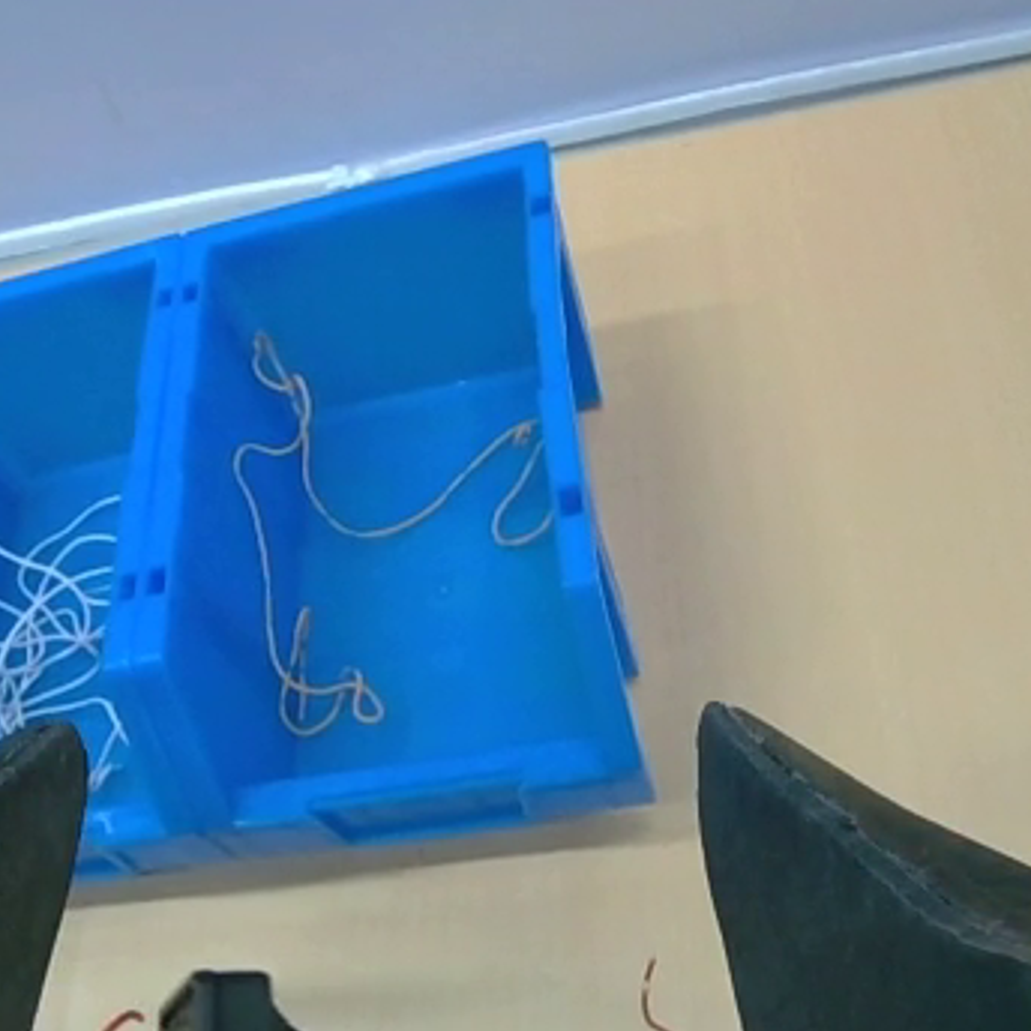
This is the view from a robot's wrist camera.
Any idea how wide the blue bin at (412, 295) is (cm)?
14.7

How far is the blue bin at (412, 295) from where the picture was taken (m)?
0.498

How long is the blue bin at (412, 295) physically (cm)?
24.7

